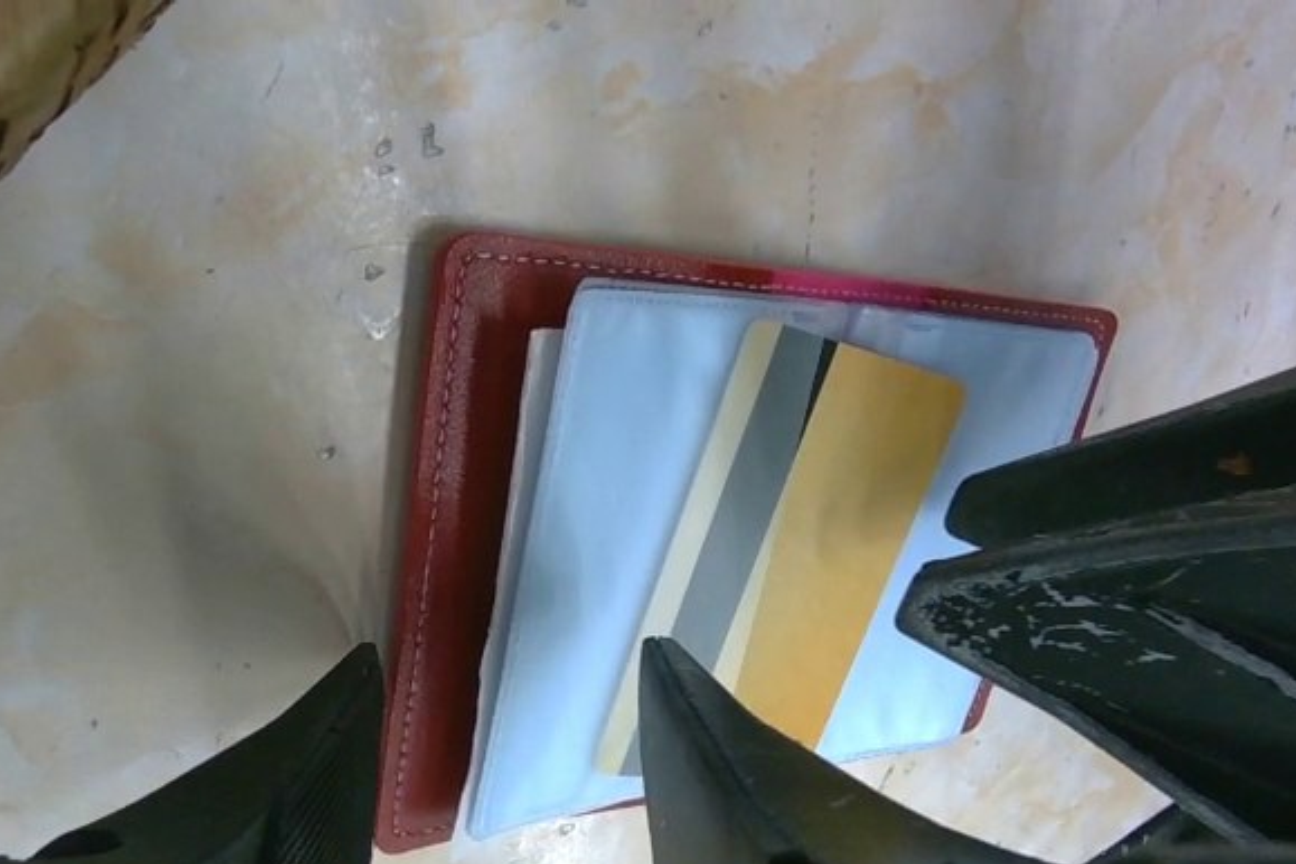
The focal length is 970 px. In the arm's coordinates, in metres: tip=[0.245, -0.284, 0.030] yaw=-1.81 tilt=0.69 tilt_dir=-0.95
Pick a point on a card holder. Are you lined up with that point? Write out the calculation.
Card holder: pixel (437, 515)
Going straight down, the gripper lands at: (491, 639)
Offset right in the image ≈ -0.007 m
Offset up in the image ≈ 0.021 m
Image right, in the arm's axes = (cos(yaw), sin(yaw)) = (cos(-1.81), sin(-1.81)) = (-0.237, -0.972)
Image up, in the arm's axes = (-sin(yaw), cos(yaw)) = (0.972, -0.237)
Move = offset right * image right + offset up * image up = -0.007 * (-0.237, -0.972) + 0.021 * (0.972, -0.237) = (0.022, 0.002) m
Target = tip + move = (0.245, -0.284) + (0.022, 0.002) = (0.267, -0.282) m
Distance to move = sqrt(0.022^2 + 0.002^2) = 0.022 m
Lined up (within 0.02 m)? 0.022 >= 0.02, so no
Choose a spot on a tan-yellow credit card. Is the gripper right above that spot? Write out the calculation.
Tan-yellow credit card: pixel (860, 527)
Going straight down, the gripper lands at: (491, 639)
Offset right in the image ≈ 0.075 m
Offset up in the image ≈ 0.008 m
Image right, in the arm's axes = (cos(yaw), sin(yaw)) = (cos(-1.81), sin(-1.81)) = (-0.237, -0.972)
Image up, in the arm's axes = (-sin(yaw), cos(yaw)) = (0.972, -0.237)
Move = offset right * image right + offset up * image up = 0.075 * (-0.237, -0.972) + 0.008 * (0.972, -0.237) = (-0.010, -0.075) m
Target = tip + move = (0.245, -0.284) + (-0.010, -0.075) = (0.235, -0.359) m
Distance to move = sqrt((-0.010)^2 + (-0.075)^2) = 0.076 m
Lined up (within 0.02 m)? 0.076 >= 0.02, so no
